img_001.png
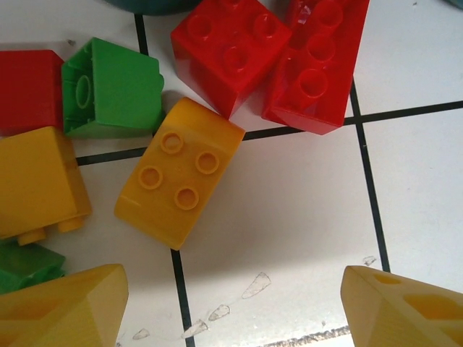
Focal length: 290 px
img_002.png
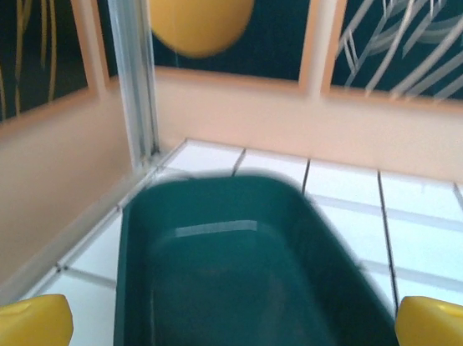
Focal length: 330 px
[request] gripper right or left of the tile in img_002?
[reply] left
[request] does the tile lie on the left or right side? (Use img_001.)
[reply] right
